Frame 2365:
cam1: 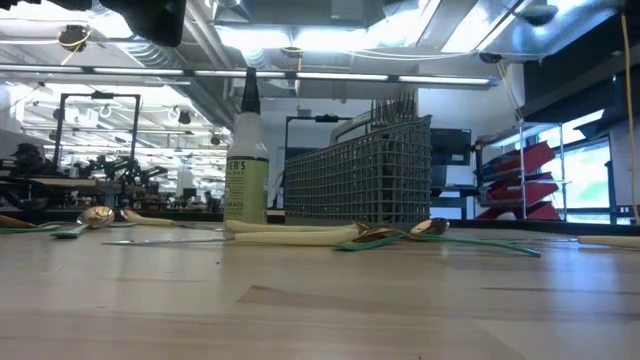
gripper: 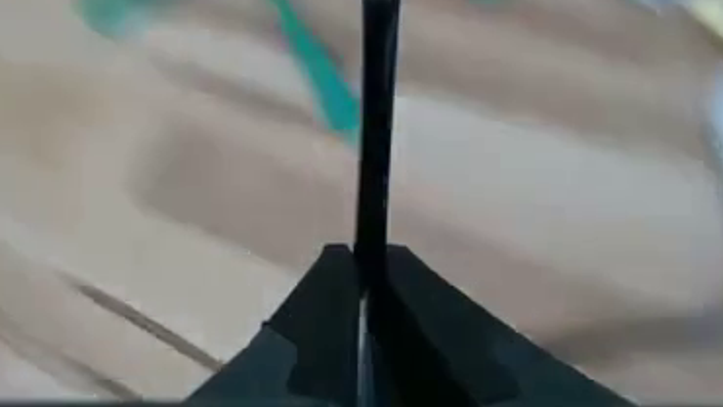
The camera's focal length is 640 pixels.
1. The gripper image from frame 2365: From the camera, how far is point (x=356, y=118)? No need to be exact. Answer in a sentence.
Point (x=356, y=118) is at a depth of 29 centimeters.
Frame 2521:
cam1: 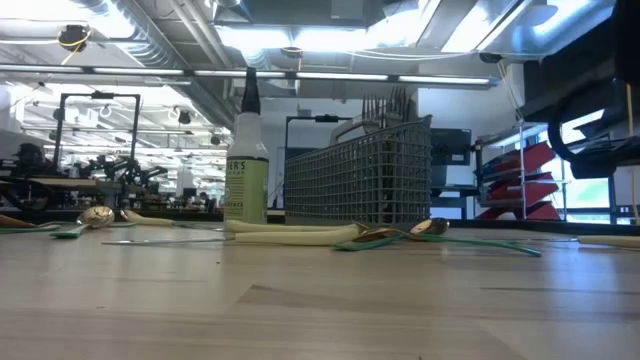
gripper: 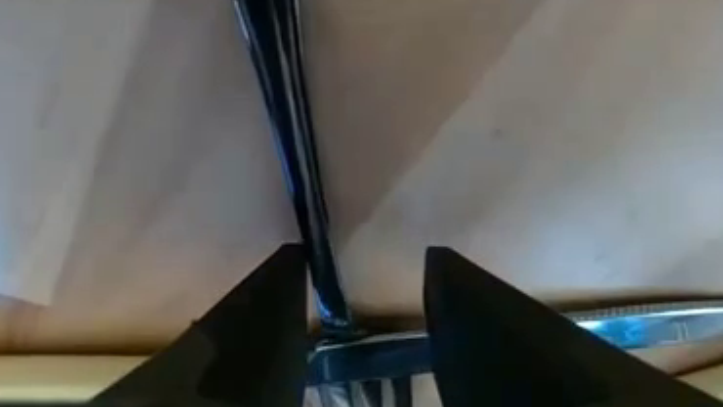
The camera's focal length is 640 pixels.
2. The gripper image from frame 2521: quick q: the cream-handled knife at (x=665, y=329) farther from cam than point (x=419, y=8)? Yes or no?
yes
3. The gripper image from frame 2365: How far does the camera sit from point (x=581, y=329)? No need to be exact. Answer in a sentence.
In camera coordinates, point (x=581, y=329) has a depth of 26 centimeters.
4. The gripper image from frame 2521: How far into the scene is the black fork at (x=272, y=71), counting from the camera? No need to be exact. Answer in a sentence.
The estimated depth of the black fork at (x=272, y=71) from the camera is 8 centimeters.
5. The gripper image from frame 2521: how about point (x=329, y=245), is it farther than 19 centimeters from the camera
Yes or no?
no
